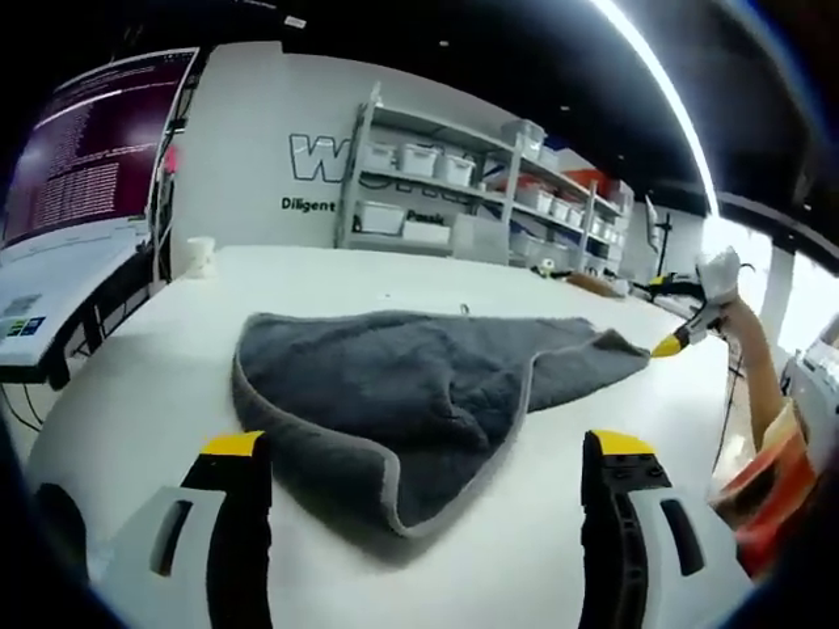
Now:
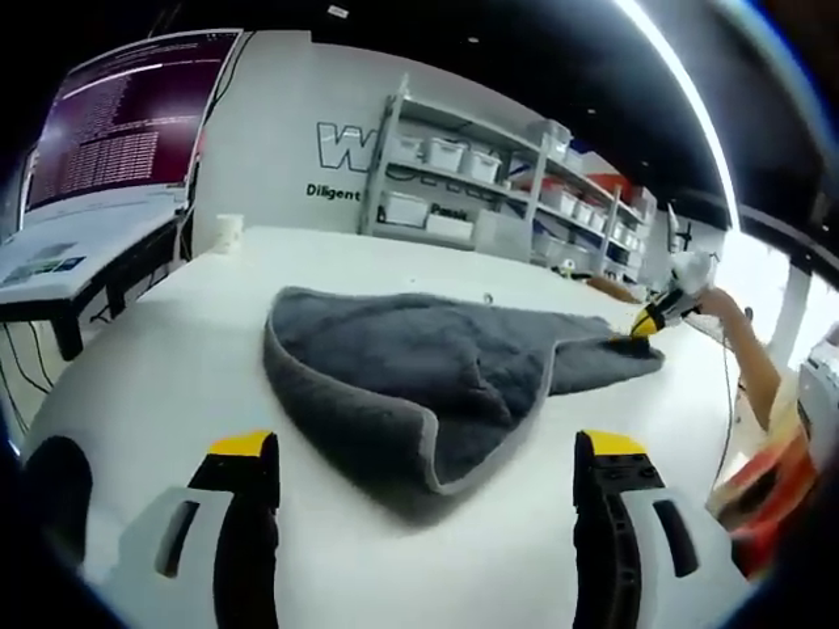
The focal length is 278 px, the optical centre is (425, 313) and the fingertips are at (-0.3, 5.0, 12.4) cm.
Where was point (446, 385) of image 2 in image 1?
[417, 416]
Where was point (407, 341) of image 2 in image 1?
[378, 365]
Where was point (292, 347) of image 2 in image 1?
[260, 381]
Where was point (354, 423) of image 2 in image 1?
[320, 468]
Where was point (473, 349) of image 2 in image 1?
[447, 371]
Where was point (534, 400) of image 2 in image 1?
[511, 423]
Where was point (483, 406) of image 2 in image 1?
[457, 435]
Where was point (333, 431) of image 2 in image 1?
[302, 474]
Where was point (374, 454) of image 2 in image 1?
[343, 496]
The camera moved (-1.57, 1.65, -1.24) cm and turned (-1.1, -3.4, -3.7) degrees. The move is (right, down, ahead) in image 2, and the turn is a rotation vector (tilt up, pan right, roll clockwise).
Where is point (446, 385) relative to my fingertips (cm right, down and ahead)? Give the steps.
Same point in image 1: (417, 416)
Lens distortion: too large to triangulate
Depth ≈ 21.3 cm
Right of the camera ≈ 1.7 cm
Down from the camera ≈ 5.7 cm
Offset = (right, down, depth) - fingertips = (1.7, 5.7, 21.3) - (-0.3, 5.0, 12.4) = (2.0, 0.7, 8.9) cm
Would closing now pinch that exact spot? no
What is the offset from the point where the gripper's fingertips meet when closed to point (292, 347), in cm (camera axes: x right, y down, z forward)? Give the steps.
Same point in image 1: (260, 381)
Lens distortion: too large to triangulate
Depth ≈ 24.0 cm
Right of the camera ≈ -12.5 cm
Down from the camera ≈ 3.2 cm
Offset = (right, down, depth) - fingertips = (-12.5, 3.2, 24.0) - (-0.3, 5.0, 12.4) = (-12.2, -1.8, 11.6) cm
Would closing now pinch that exact spot? no
